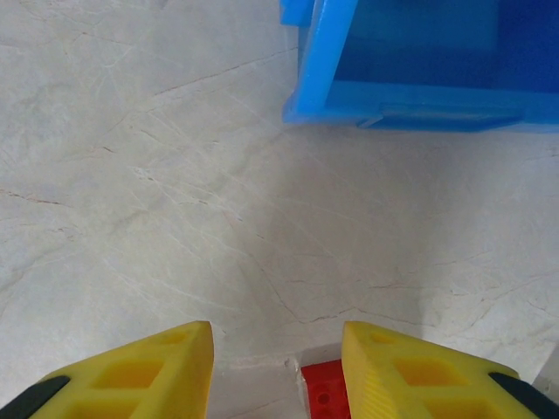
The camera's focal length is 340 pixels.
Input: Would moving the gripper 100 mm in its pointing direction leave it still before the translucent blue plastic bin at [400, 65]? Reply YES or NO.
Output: YES
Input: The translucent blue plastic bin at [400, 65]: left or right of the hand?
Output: right
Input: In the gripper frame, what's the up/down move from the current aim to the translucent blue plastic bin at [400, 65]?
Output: up: 61 mm
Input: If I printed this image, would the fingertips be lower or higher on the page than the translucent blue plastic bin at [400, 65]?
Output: lower
